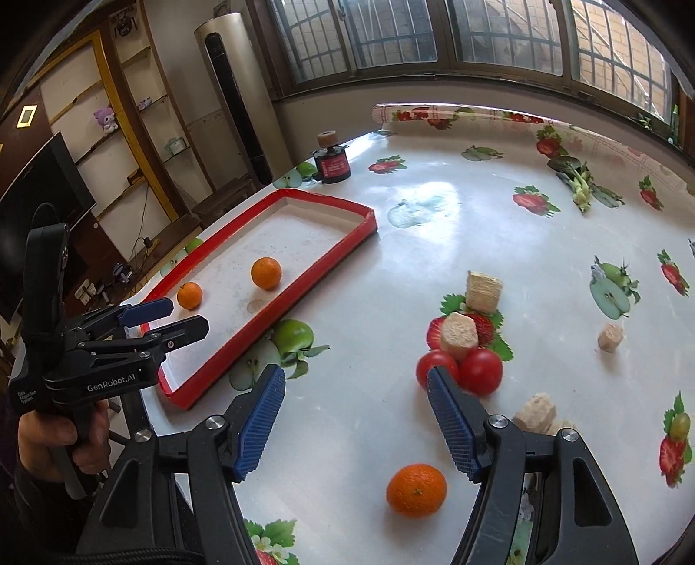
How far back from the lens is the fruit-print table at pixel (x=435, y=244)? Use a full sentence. The camera is separated from the fruit-print table at pixel (x=435, y=244) by 28.6 centimeters.
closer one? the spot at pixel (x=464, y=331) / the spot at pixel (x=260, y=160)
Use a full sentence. Comparing the spot at pixel (x=464, y=331) with the spot at pixel (x=260, y=160), the nearer to the camera is the spot at pixel (x=464, y=331).
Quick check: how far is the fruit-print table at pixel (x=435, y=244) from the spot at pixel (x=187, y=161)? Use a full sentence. In the real scene, the fruit-print table at pixel (x=435, y=244) and the spot at pixel (x=187, y=161) are separated by 211.8 centimeters, point to point.
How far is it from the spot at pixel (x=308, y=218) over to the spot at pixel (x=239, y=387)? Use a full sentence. The spot at pixel (x=308, y=218) and the spot at pixel (x=239, y=387) are 25.4 centimeters apart.
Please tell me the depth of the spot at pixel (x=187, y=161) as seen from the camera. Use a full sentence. The estimated depth of the spot at pixel (x=187, y=161) from the camera is 155.6 centimeters.
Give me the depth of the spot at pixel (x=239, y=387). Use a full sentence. The z-distance from the camera to the spot at pixel (x=239, y=387) is 22.0 centimeters.
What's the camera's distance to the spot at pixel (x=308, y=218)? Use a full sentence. The image puts the spot at pixel (x=308, y=218) at a depth of 37.4 centimeters.
